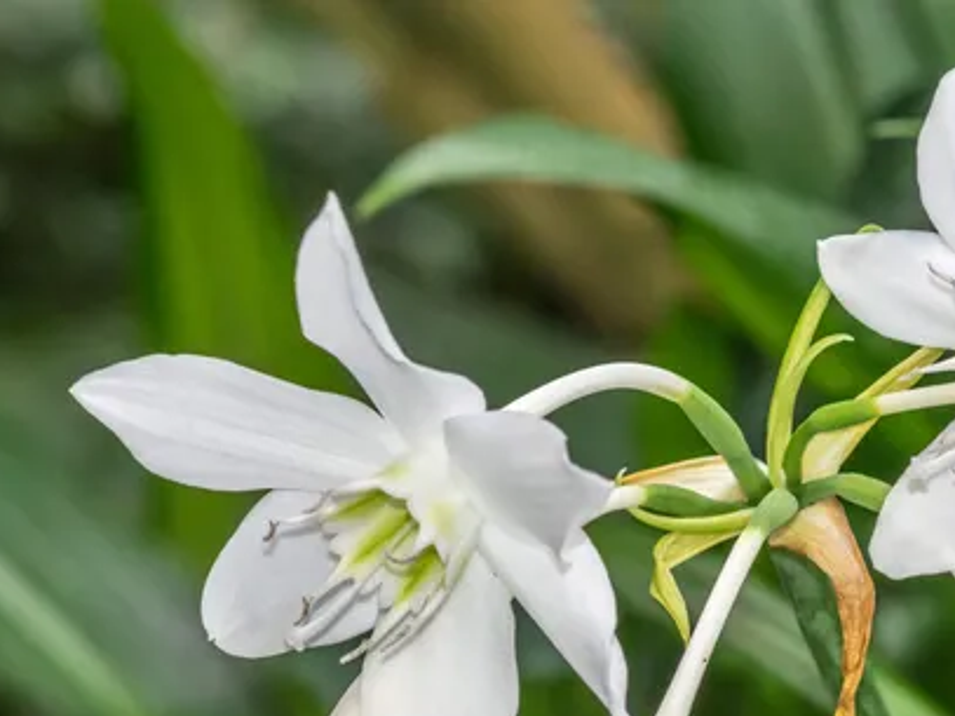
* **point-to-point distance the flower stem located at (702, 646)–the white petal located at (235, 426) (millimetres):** 54
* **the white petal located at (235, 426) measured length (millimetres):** 34
